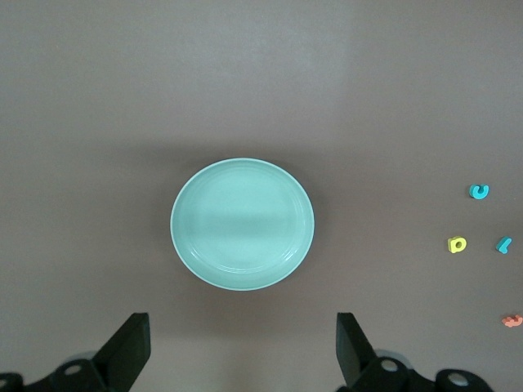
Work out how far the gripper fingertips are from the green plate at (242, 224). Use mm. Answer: Close to 298 mm.
